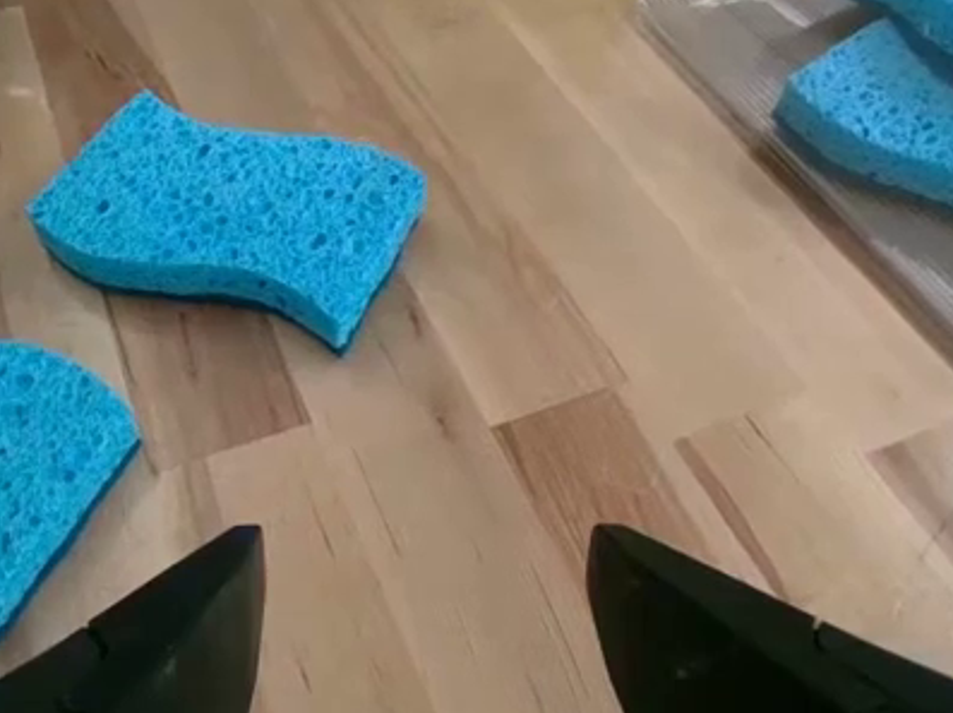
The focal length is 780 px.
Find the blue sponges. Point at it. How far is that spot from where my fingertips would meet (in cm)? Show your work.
Where the fingertips would meet: pixel (441, 552), depth ≈ 10.9 cm
Blue sponges: pixel (236, 210), depth ≈ 23.0 cm
Ahead = object depth − fingertip depth = 23.0 − 10.9 = 12.1 cm
Right of the fingertips ≈ -4.9 cm
Down from the fingertips ≈ -8.0 cm
Total distance = √(ahead² + right² + down²) = √(12.1² + (-4.9)² + (-8.0)²) = 15.3 cm
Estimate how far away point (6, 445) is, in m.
0.187
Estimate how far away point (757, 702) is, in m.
0.069
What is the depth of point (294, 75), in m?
0.292
